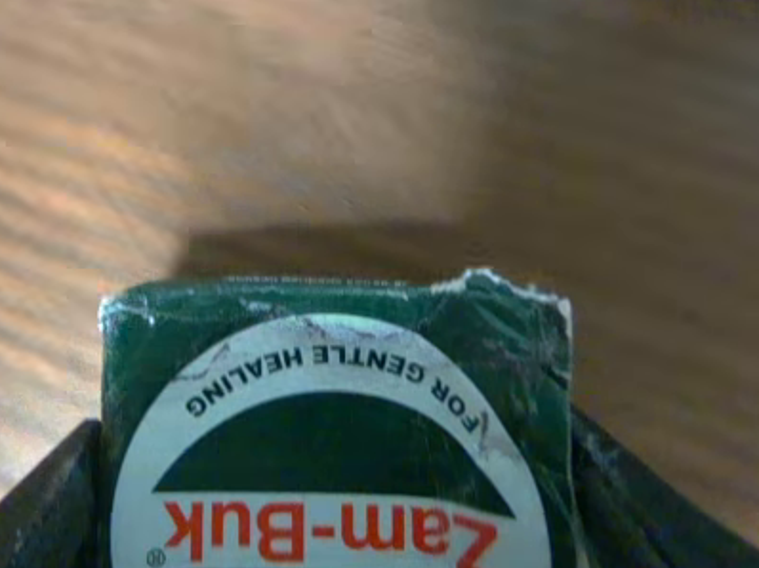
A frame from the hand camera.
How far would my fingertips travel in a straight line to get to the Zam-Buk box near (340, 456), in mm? 32 mm.
